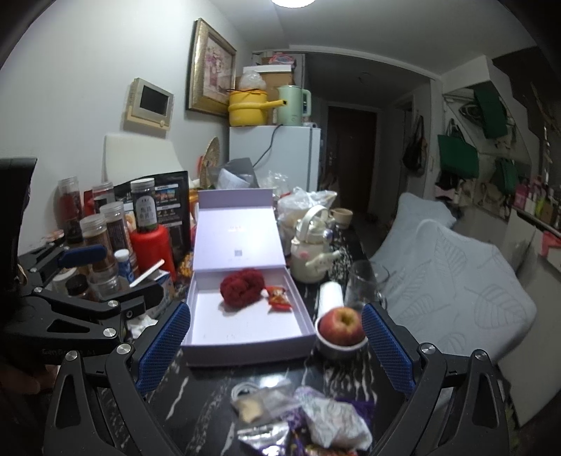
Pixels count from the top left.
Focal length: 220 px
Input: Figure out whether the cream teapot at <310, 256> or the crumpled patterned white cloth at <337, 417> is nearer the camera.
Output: the crumpled patterned white cloth
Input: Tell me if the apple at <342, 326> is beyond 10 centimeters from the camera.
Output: yes
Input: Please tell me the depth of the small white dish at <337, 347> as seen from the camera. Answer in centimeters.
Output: 29.5 centimeters
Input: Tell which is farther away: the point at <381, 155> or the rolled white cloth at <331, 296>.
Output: the point at <381, 155>
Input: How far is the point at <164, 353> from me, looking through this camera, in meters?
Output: 0.076 meters
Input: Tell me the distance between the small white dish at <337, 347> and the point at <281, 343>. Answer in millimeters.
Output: 88 millimeters
